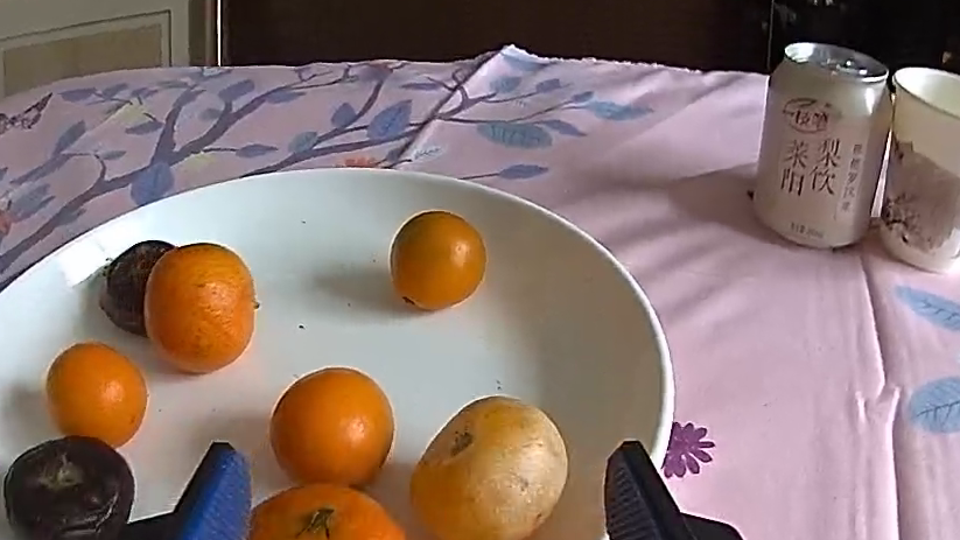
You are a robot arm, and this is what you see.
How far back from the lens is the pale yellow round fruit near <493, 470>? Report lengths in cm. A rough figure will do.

Roughly 18 centimeters.

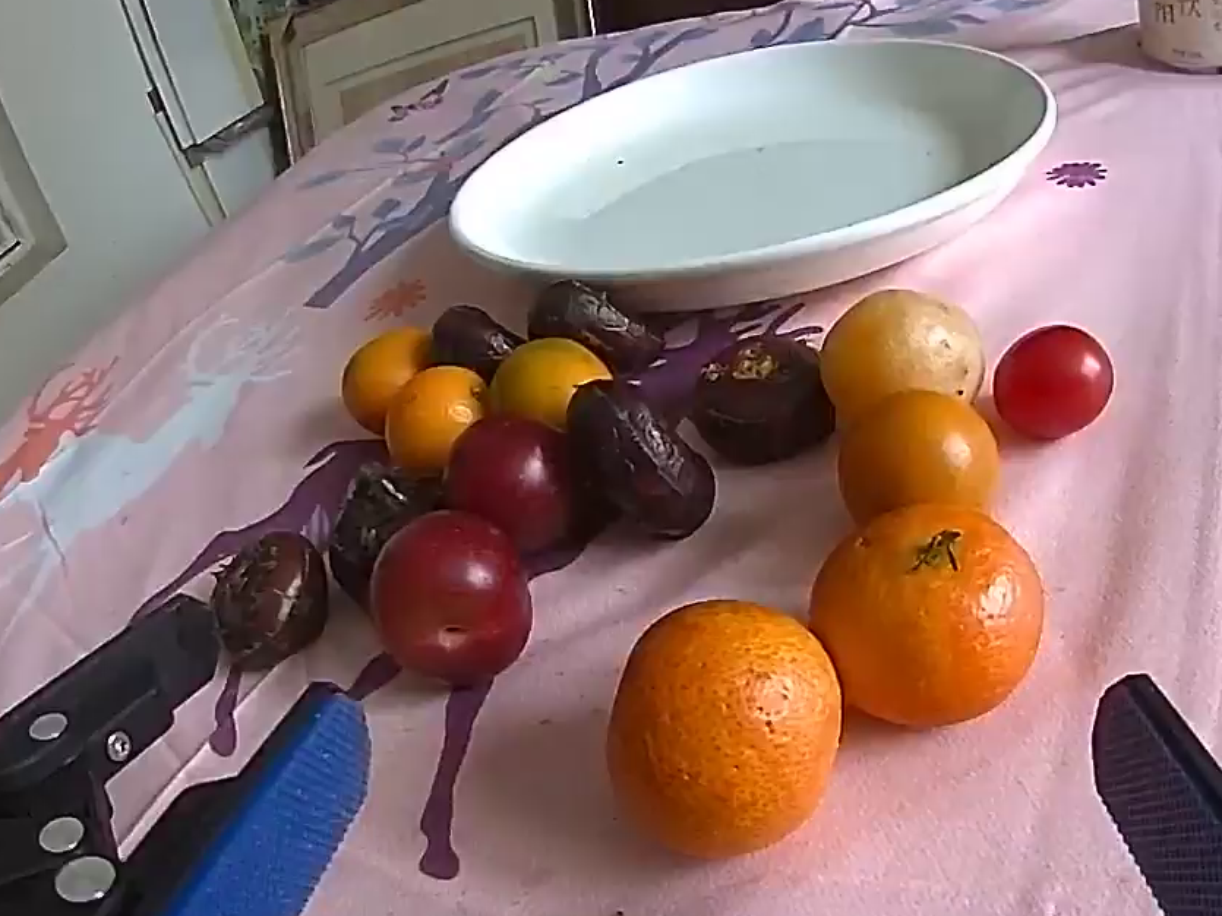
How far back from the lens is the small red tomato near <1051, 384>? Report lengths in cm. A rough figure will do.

Roughly 22 centimeters.

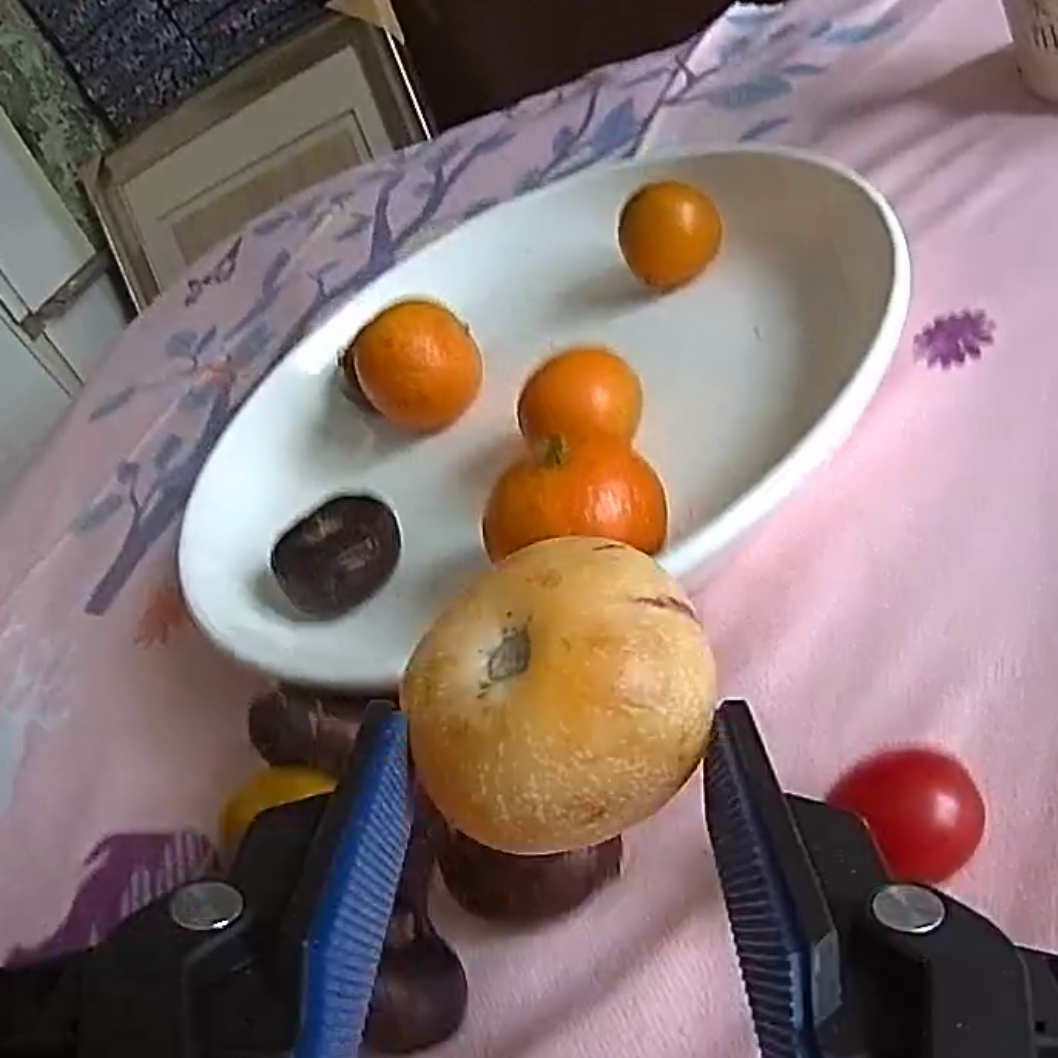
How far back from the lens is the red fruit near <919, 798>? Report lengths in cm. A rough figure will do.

Roughly 15 centimeters.

